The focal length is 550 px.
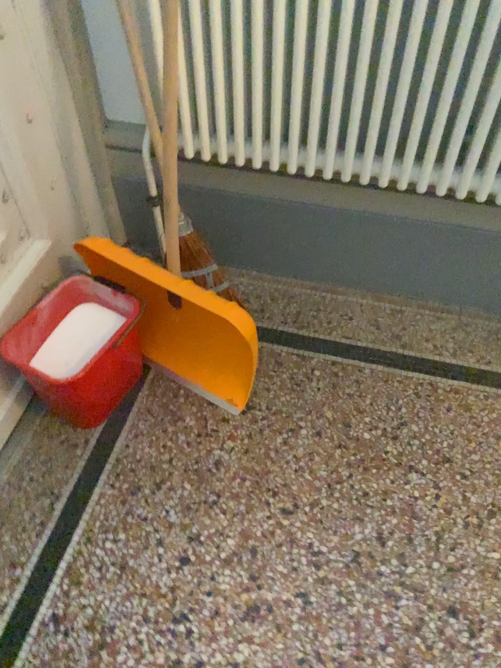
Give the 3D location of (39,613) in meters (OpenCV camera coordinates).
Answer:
(-0.44, 0.60, 1.17)

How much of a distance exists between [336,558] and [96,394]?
2.23 feet

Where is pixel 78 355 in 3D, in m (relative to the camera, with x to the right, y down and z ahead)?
(-0.43, 0.07, 1.39)

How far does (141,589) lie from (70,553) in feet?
0.61

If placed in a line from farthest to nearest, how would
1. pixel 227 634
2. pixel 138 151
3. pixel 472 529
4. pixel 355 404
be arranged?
pixel 138 151, pixel 355 404, pixel 472 529, pixel 227 634

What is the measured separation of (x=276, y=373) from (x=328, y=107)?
0.70 m

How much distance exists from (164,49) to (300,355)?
2.83ft

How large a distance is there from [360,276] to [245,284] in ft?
1.18

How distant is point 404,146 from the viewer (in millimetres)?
1296

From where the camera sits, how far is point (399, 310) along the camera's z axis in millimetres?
1688

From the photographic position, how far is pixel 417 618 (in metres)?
1.14

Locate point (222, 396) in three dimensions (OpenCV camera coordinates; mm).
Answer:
(-74, 187, 1487)

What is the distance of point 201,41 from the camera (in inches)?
48.9

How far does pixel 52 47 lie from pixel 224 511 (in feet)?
3.86

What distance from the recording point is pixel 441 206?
56.1 inches

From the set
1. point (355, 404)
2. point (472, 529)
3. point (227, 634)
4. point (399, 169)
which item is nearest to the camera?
point (227, 634)

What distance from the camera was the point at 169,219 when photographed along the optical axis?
1349mm

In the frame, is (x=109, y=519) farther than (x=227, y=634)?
Yes

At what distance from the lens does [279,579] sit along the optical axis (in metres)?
1.20

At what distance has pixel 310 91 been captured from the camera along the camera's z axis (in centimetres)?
125

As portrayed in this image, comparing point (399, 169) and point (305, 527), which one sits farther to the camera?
point (399, 169)

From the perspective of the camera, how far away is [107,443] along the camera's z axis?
1424mm

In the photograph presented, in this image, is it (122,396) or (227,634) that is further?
(122,396)
